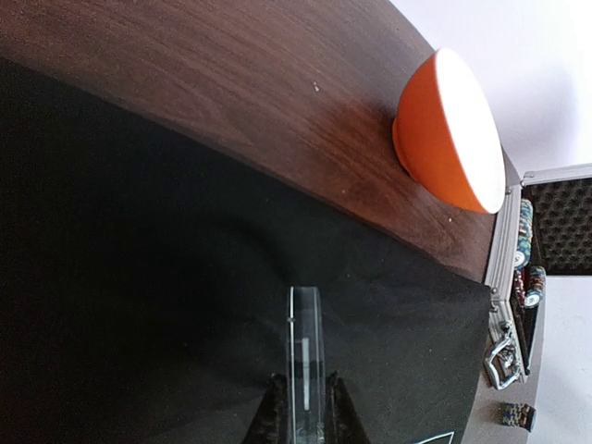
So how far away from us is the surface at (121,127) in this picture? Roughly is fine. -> I'd estimate 9 cm.
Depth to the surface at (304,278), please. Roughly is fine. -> Its depth is about 13 cm.
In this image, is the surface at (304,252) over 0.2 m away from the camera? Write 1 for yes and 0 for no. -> 0
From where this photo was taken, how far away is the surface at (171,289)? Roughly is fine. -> 10 cm from the camera.
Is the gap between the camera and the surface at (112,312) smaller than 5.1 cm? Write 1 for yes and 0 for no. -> 0
